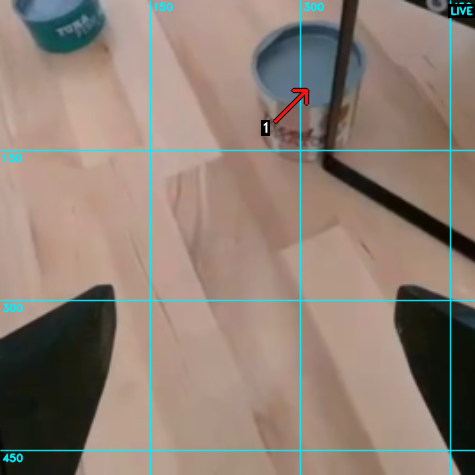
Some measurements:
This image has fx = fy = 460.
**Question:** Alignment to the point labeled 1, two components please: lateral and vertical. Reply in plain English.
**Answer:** 0.038 meters to the right and 0.034 meters up in the gripper frame.

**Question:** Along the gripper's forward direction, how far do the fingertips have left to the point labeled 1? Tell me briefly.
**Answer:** 0.172 meters or so.

